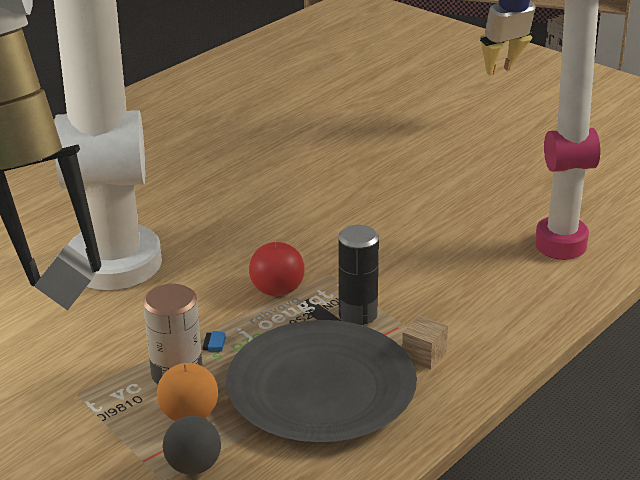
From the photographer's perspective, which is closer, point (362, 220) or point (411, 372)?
point (411, 372)

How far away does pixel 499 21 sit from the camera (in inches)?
76.32

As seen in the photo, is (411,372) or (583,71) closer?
(411,372)

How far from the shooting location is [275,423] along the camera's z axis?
57.30 inches

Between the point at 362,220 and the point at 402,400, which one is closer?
the point at 402,400

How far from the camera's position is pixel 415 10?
2.558 meters

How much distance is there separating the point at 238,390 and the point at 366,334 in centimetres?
19.6

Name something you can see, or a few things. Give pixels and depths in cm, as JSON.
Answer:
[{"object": "plate", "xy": [321, 381], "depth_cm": 153.4}]

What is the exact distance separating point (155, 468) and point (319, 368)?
0.259 m

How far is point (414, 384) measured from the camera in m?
1.503

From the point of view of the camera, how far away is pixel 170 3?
16.128ft

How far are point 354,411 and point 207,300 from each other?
312mm

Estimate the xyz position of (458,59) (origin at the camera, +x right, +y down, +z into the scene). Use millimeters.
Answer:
(268, -349, 2350)

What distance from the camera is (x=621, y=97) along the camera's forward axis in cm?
220.5

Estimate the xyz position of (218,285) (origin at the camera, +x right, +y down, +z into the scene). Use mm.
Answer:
(-144, 64, 1722)

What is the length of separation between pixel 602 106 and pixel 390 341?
0.817 metres

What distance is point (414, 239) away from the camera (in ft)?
5.958

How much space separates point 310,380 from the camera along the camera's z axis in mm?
1536
